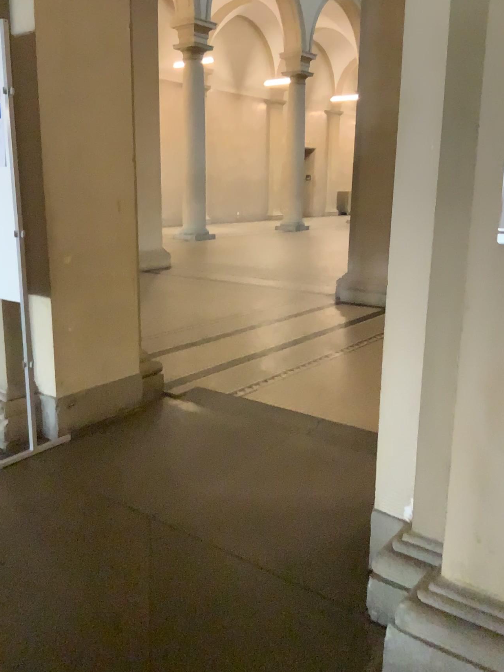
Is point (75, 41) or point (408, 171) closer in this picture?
point (408, 171)

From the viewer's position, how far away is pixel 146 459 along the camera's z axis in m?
2.99

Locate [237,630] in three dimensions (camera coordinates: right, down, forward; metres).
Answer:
(-0.04, 0.86, 1.86)

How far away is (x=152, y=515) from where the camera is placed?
2.47 m

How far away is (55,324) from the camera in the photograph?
3057 mm

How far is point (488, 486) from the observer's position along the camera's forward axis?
4.98ft

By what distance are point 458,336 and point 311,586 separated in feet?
3.33

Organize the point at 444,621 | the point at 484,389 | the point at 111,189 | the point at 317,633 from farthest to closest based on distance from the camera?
the point at 111,189 → the point at 317,633 → the point at 444,621 → the point at 484,389

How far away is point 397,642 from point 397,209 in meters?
1.24

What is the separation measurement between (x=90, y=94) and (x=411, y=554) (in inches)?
98.1

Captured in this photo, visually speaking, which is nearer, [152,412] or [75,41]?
[75,41]

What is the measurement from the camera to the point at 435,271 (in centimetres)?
178

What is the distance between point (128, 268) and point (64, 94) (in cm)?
93

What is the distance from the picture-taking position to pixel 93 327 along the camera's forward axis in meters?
3.27

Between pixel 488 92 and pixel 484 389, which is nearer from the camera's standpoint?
pixel 488 92

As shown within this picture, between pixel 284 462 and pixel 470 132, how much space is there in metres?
1.85

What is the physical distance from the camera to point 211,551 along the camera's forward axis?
2.25 m

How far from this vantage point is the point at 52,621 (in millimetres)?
1878

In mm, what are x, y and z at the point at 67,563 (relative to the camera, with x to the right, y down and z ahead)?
(-631, 774, 2157)

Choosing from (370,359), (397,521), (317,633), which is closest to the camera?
(317,633)

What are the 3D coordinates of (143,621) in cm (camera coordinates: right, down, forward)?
(-32, 85, 189)

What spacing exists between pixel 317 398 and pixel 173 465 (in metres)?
1.20

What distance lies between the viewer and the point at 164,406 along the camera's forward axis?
3699 millimetres
